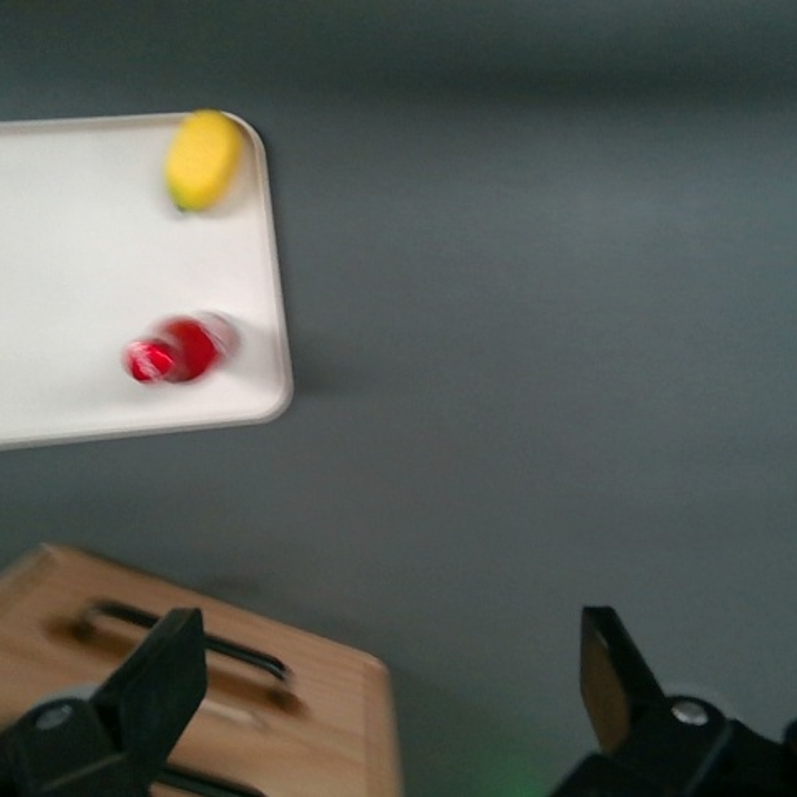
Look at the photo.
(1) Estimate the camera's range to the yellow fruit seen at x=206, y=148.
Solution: About 499 millimetres
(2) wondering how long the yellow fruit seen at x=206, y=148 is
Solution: About 83 millimetres
